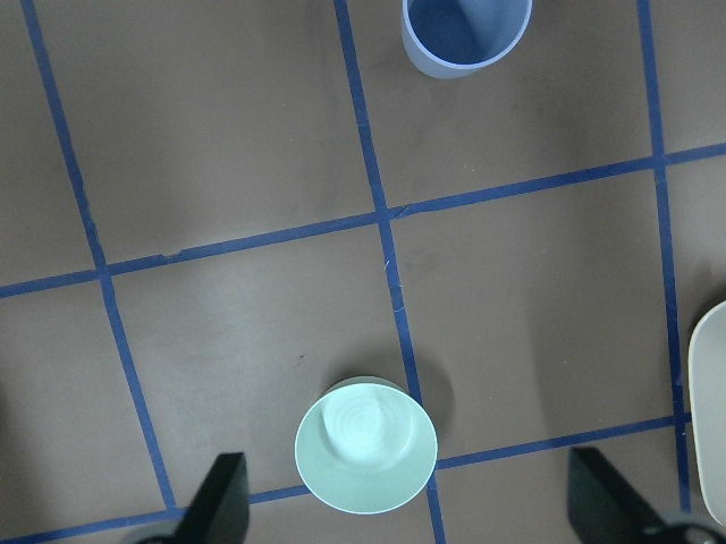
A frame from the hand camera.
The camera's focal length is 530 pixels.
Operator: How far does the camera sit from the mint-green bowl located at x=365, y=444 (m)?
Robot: 0.481
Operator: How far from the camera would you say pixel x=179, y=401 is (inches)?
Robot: 18.7
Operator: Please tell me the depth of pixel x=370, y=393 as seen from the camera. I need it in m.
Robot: 0.471
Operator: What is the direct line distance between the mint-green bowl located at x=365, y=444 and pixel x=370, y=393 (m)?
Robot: 0.050
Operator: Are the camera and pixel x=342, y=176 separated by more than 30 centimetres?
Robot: yes
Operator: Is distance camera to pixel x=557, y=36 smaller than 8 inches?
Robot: no
